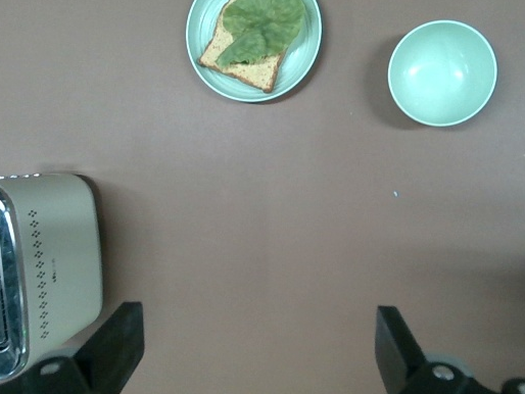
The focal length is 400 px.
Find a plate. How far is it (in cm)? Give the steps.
Location: (207, 4)
Edge pixels: (186, 31), (321, 31)
Apparent size = 321 - 186 = 135 px
Real size ≈ 19.8 cm
Depth = focal length × real size / apparent size = 400 × 19.8 / 135 = 58.7 cm
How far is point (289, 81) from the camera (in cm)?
57.3
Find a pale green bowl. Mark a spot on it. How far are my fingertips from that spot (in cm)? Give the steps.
Where the fingertips would meet: pixel (260, 327), depth ≈ 16.4 cm
Pale green bowl: pixel (441, 65), depth ≈ 54.2 cm
Forward = object depth - fingertip depth = 54.2 - 16.4 = 37.8 cm
Right of the fingertips ≈ 22.6 cm
Down from the fingertips ≈ -21.7 cm
Total distance = √(forward² + right² + down²) = √(37.8² + 22.6² + (-21.7)²) = 49.1 cm
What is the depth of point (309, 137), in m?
0.588
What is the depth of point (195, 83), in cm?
60.6
